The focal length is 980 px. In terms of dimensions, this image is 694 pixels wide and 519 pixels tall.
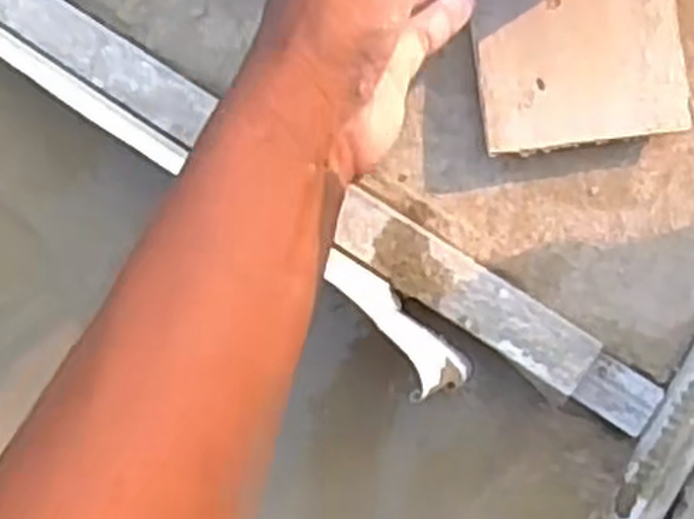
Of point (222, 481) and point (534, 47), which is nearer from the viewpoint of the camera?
point (222, 481)

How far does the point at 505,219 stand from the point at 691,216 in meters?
0.096

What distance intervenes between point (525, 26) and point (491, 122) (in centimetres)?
5.5

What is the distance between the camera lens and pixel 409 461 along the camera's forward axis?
50.5cm

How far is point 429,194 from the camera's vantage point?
0.521m

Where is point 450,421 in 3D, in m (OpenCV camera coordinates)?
(0.054, 0.084, 0.504)

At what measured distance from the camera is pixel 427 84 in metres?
0.524

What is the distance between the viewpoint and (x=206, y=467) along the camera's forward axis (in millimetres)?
243

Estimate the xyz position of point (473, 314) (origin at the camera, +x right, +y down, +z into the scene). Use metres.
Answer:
(0.062, 0.027, 0.475)

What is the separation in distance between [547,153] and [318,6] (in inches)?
9.65

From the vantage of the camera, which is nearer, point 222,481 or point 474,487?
point 222,481

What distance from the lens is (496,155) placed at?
501 mm

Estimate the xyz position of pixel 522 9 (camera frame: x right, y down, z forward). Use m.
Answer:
(0.092, -0.130, 0.509)

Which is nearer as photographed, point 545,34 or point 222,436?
point 222,436

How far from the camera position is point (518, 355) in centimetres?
46.7

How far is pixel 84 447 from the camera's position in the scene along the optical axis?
22.9cm

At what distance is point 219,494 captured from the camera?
0.245 meters

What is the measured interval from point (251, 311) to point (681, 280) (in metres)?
0.308

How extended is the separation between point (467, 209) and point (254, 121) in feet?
0.841

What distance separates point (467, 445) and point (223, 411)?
275 millimetres

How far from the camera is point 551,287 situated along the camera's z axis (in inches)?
20.05
